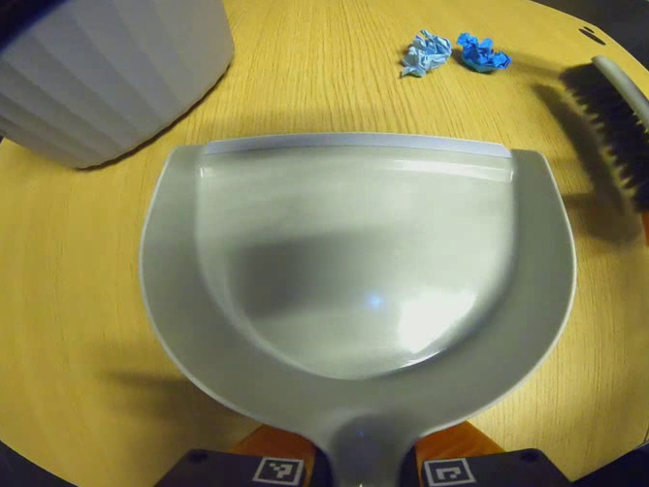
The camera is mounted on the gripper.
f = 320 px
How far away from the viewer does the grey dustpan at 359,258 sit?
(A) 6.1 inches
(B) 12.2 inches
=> A
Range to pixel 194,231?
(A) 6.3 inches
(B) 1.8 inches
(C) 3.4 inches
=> A
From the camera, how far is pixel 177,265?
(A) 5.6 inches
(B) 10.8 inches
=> A
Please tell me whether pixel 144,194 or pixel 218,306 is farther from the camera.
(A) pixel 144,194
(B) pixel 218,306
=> A
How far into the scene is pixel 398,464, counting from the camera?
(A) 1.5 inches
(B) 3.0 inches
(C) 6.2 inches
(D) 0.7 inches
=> B
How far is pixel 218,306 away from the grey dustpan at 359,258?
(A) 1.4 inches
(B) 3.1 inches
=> B
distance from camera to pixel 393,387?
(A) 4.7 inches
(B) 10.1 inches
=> A
